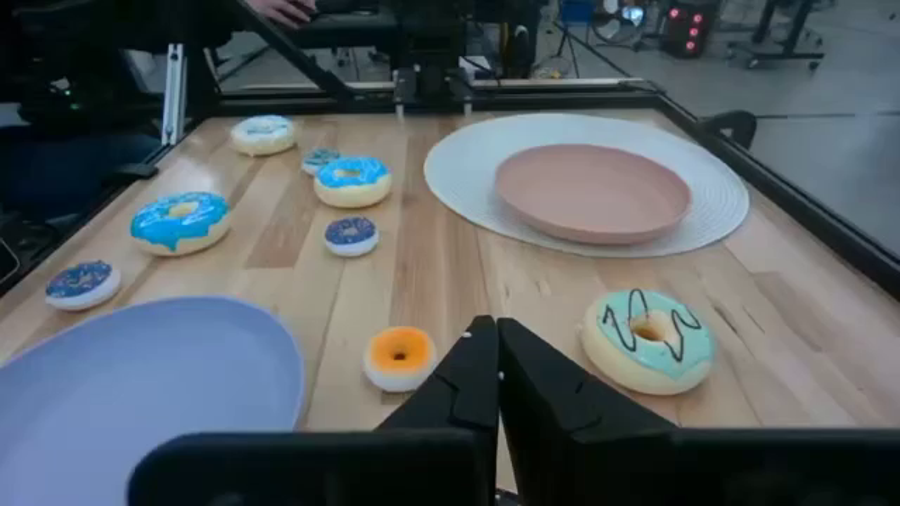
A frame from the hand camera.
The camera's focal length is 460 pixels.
Pick the one farther from the gripper's fingertips: the orange donut located at (401, 357) or the pink plate located at (592, 194)?
A) the orange donut
B) the pink plate
Answer:
B
OK, so which way does the blue-iced donut located at (355, 177) need to be slid to line up with the gripper, left or right in this view?
A) right
B) left
Answer:
A
Taking the orange donut located at (401, 357) as the reference, is the blue-iced donut located at (355, 177) farther or closer from the camera's point of view?
A) closer
B) farther
Answer:
B
The blue-iced donut located at (355, 177) stays where it is. Does the orange donut located at (401, 357) need to move up or down in the image to get there?
A) down
B) up
Answer:
B
